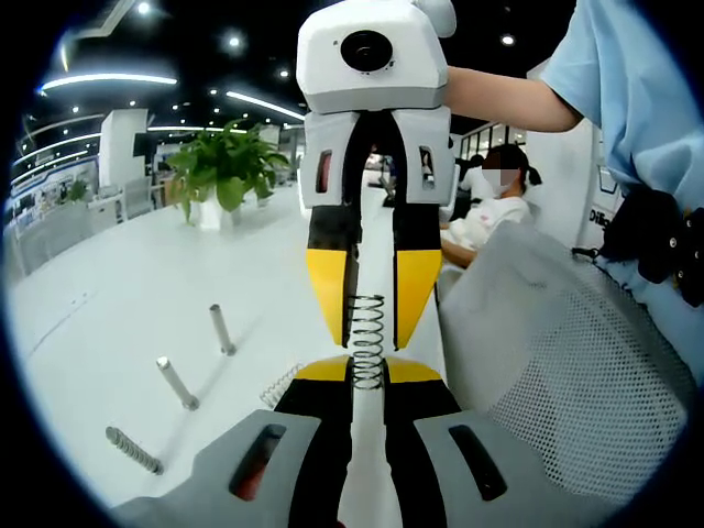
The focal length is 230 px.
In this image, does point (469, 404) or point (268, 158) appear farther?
point (268, 158)

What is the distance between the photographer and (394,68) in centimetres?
8.3

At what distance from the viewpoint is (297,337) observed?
0.801 ft

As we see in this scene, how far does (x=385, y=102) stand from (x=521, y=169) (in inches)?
38.76

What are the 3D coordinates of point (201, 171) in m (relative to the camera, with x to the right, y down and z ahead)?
(-0.400, -0.214, 0.454)

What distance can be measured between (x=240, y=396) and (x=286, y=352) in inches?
2.84

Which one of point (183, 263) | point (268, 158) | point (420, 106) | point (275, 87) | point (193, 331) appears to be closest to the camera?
point (420, 106)

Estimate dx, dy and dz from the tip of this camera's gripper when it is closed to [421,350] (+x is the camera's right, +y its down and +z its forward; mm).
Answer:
(64, 47, 124)

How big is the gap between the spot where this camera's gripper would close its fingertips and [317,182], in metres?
0.101

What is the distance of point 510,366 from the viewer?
17.1cm

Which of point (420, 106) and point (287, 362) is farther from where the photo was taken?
point (287, 362)

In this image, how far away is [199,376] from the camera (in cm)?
16.4

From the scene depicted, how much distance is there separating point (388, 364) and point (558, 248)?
0.207 m

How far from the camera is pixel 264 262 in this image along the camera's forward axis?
40.9cm

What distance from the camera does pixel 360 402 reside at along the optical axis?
0.572ft

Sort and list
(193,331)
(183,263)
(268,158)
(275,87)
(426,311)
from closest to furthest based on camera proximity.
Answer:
(193,331)
(426,311)
(183,263)
(268,158)
(275,87)

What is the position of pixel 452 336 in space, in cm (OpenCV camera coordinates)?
(11.2, 9.8, 26.0)

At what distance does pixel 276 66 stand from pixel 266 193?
4.481 meters

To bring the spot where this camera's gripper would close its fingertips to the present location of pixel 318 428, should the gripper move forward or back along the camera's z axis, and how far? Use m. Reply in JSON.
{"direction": "back", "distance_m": 0.062}

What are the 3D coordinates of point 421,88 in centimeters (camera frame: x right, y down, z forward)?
(3.0, -8.3, 9.0)

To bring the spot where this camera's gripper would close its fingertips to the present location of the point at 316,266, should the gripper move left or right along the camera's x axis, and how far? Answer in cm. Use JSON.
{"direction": "left", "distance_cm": 2.5}

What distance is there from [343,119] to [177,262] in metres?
0.453

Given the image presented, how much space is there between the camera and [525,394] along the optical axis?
140 millimetres

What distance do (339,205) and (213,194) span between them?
566 millimetres

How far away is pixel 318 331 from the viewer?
0.845 ft

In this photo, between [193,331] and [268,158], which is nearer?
[193,331]

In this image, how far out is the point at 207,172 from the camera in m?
0.453
